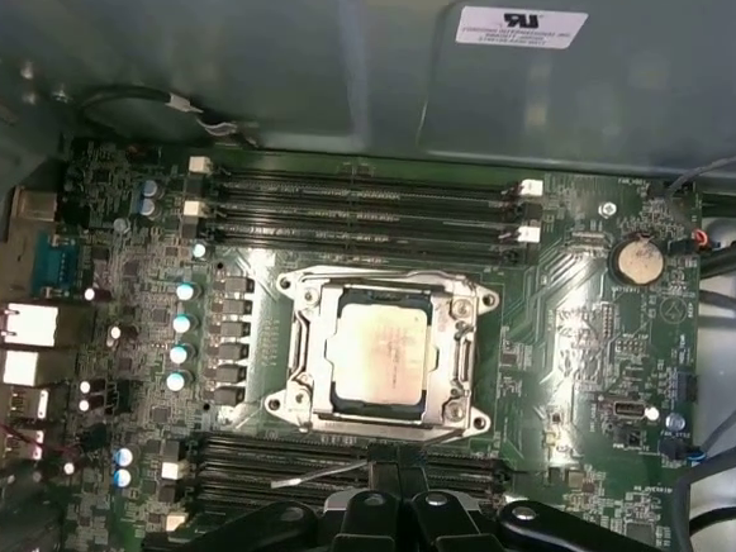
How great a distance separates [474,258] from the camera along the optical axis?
0.761 ft

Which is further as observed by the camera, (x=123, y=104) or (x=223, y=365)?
(x=223, y=365)

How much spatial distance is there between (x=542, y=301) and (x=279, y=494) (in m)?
0.15

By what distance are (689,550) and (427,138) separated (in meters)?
0.21

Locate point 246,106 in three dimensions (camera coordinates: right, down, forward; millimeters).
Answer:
(-50, -69, 204)

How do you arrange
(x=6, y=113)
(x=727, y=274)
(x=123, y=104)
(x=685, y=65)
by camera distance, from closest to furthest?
(x=685, y=65)
(x=6, y=113)
(x=123, y=104)
(x=727, y=274)

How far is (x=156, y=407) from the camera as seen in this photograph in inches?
9.30

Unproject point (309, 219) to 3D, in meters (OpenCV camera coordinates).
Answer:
(-0.028, -0.027, 0.237)

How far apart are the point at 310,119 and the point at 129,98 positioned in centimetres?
7.0

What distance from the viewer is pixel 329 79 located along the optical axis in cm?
16.9

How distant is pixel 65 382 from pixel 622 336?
0.26m

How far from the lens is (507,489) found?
0.22 meters

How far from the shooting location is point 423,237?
0.774ft

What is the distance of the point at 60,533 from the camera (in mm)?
233

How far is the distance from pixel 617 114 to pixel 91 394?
249 mm

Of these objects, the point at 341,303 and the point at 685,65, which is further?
the point at 341,303

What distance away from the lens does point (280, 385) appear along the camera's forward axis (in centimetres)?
23.5

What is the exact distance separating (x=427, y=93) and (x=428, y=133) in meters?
0.04

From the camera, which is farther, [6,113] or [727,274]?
[727,274]

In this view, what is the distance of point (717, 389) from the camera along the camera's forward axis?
0.794ft

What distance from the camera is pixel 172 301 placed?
0.24 meters

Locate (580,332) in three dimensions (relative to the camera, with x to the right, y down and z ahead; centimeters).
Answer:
(9.9, 2.6, 23.2)

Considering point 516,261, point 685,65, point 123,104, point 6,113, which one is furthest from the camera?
point 516,261
